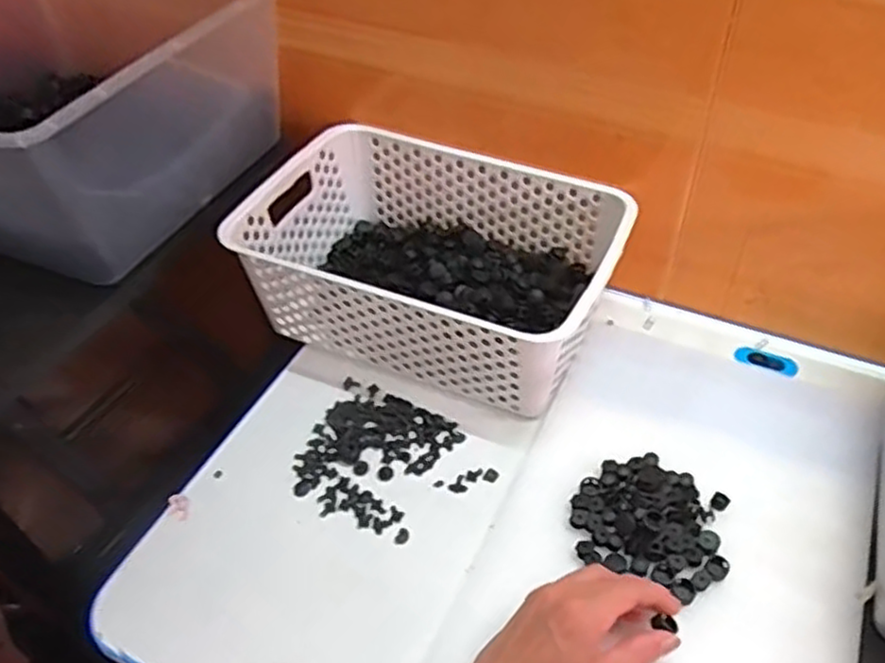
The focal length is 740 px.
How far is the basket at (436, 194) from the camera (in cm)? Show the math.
Edges: (223, 219), (583, 338)
Physical size ≈ 34.1 cm
Size in pixels = √((583 − 223)² + (338 − 219)²) = 379 px
Depth = focal length × physical size / size in pixels = 740 × 34.1 / 379 = 66.6 cm
